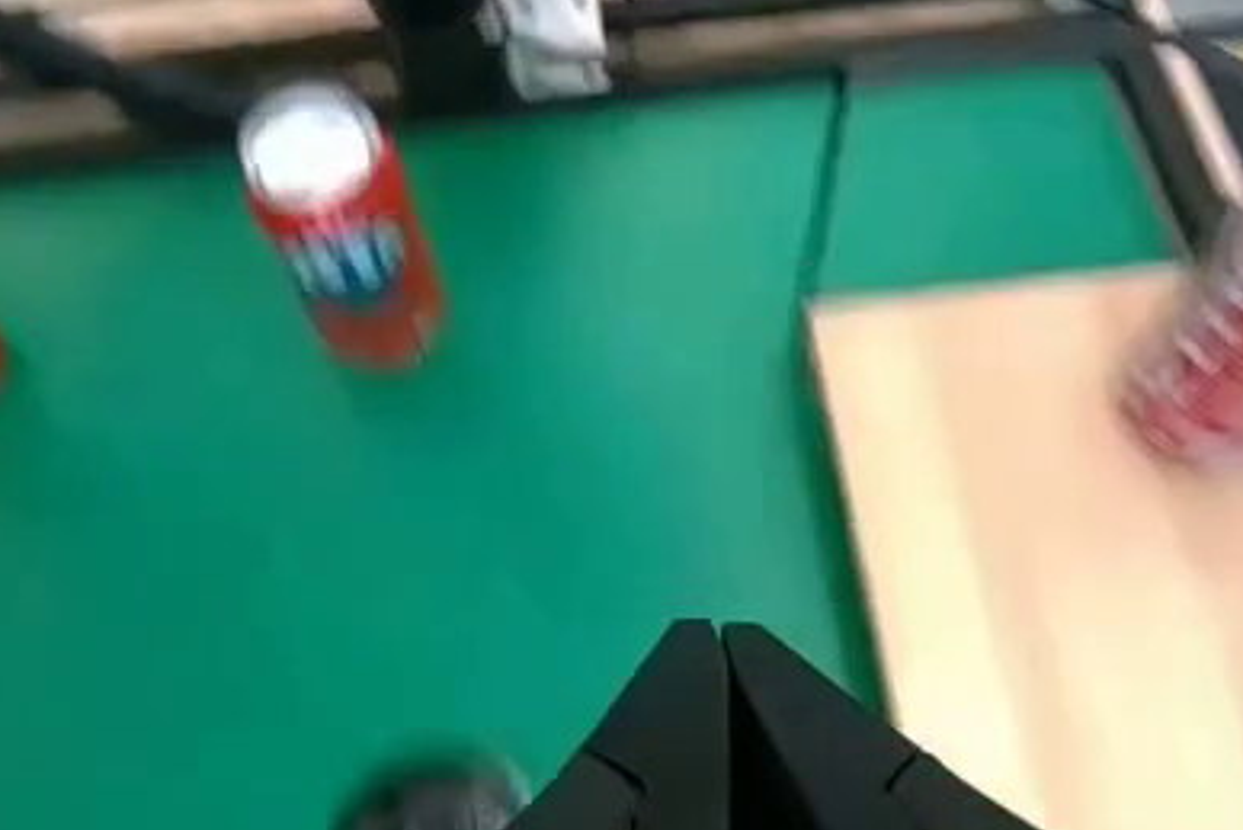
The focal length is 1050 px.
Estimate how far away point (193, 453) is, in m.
0.49
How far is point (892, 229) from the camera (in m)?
0.54
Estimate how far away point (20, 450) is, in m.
0.50
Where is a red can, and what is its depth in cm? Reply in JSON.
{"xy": [328, 184], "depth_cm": 40.5}
